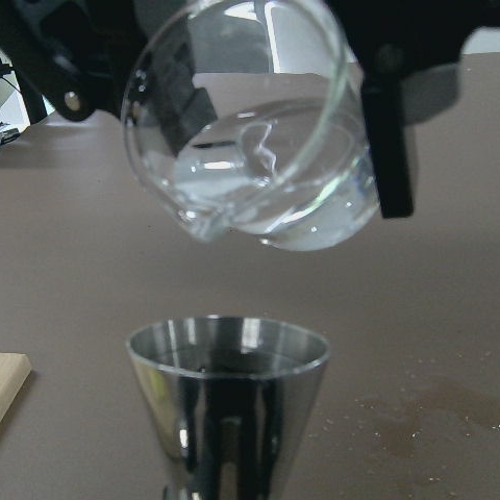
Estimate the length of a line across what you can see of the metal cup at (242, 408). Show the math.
Real span ≈ 3.6 cm
Edge pixels: (148, 408), (310, 408)
Span in pixels = 310 - 148 = 162 px
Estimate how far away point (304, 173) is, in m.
0.109
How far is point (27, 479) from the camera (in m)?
0.294
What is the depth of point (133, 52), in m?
0.116
